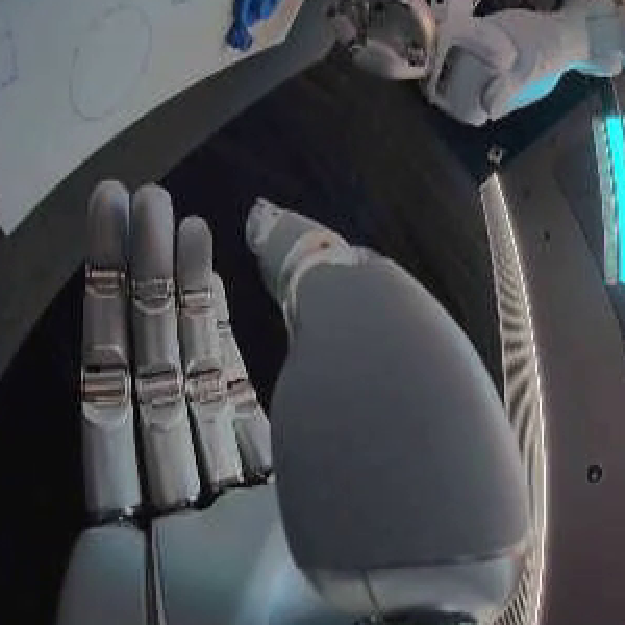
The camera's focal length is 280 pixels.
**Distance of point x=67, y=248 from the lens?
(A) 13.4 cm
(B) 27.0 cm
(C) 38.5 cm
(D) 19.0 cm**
D

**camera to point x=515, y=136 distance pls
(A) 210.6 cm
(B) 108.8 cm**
A

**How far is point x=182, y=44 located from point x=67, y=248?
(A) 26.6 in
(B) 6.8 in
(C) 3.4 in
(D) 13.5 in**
B

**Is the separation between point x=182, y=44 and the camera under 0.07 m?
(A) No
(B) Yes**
A

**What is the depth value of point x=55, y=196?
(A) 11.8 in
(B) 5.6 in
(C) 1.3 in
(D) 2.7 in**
B

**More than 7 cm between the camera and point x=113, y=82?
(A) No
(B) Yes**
B

